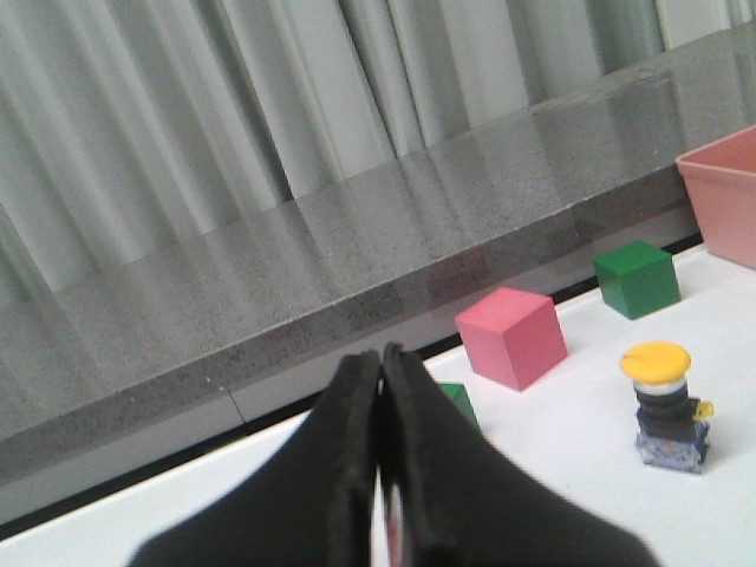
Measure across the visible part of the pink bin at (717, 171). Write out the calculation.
Actual span ≈ 10.7 cm
Edge pixels: (715, 141), (715, 253)
Apparent span = 253 − 141 = 112 px
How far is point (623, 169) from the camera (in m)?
0.602
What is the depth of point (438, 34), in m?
1.159
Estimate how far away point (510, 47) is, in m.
1.149
